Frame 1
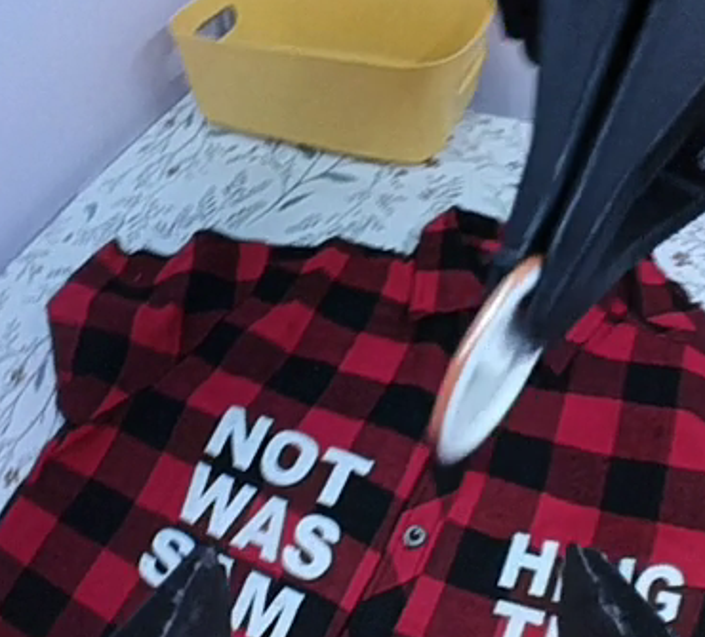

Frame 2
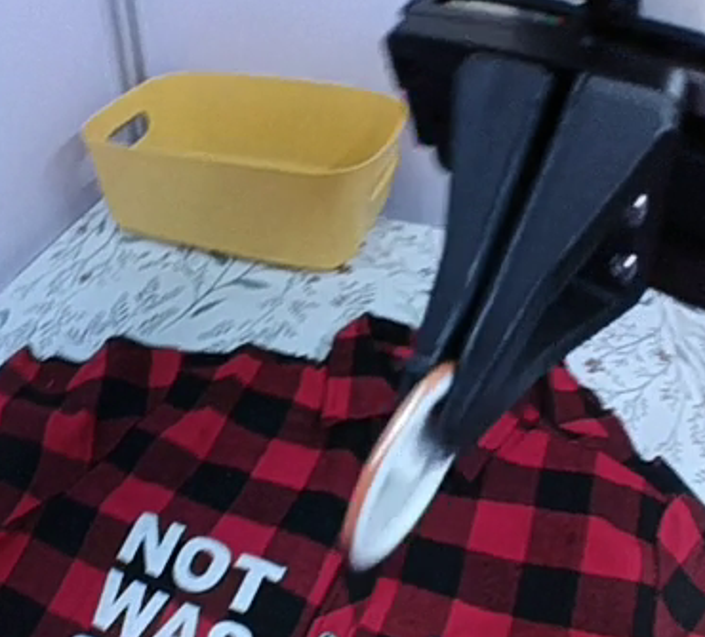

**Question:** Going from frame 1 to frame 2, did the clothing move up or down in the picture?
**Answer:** Down.

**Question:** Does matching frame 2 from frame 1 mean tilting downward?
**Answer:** No.

